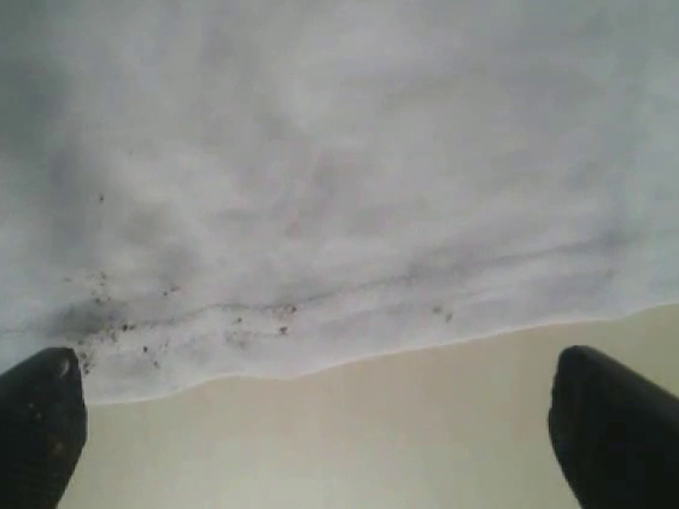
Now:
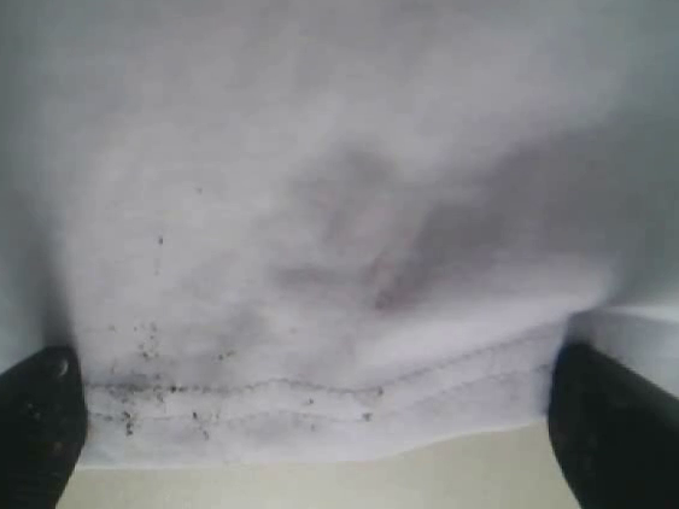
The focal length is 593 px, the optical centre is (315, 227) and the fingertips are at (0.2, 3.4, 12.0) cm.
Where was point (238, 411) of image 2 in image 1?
[183, 338]
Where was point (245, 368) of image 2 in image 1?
[186, 299]
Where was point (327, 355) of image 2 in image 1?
[249, 279]
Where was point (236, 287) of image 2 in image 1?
[170, 232]
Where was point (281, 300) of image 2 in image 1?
[208, 239]
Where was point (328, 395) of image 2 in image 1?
[253, 312]
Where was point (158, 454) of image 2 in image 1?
[113, 388]
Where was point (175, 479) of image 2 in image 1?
[129, 410]
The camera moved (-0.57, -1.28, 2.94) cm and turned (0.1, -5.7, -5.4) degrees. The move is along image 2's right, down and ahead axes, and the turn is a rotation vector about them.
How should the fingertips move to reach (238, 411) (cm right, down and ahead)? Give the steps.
Same point in image 1: (183, 338)
Lens distortion: small
With the camera's turn undone = (183, 338) rotated by (-0.1, 5.7, 5.4) degrees = (234, 327)
Disparity in y = 327 - 411 = -84 px
Pixels from centre = 327 - 227 = 100 px
Depth = (focal length * move down - pixels from centre * move ahead) / disparity = (593 * (-1.28) - 100 * 2.94) / (-84) = (-759.04 - 294) / (-84) = -1053.04 / (-84) = 12.5 cm
Right of the camera = (x - centre x) * depth / focal length = (238 - 315) * 12.5 / 593 = -1.6 cm
Down from the camera = (y - centre y) * depth / focal length = (411 - 227) * 12.5 / 593 = 3.9 cm
From the fingertips = (right, down, depth) - fingertips = (-1.6, 3.9, 12.5) - (0.2, 3.4, 12.0) = (-1.8, 0.5, 0.5) cm
Between the fingers? yes
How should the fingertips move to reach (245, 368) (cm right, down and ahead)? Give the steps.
Same point in image 1: (186, 299)
Lens distortion: small
With the camera's turn undone = (186, 299) rotated by (-0.1, 5.7, 5.4) degrees = (240, 289)
Disparity in y = 289 - 368 = -79 px
Pixels from centre = 289 - 227 = 62 px
Depth = (focal length * move down - pixels from centre * move ahead) / disparity = (593 * (-1.28) - 62 * 2.94) / (-79) = (-759.04 - 182.28) / (-79) = -941.32 / (-79) = 11.9 cm
Right of the camera = (x - centre x) * depth / focal length = (245 - 315) * 11.9 / 593 = -1.4 cm
Down from the camera = (y - centre y) * depth / focal length = (368 - 227) * 11.9 / 593 = 2.8 cm
From the fingertips = (right, down, depth) - fingertips = (-1.4, 2.8, 11.9) - (0.2, 3.4, 12.0) = (-1.6, -0.6, -0.1) cm
Between the fingers? yes
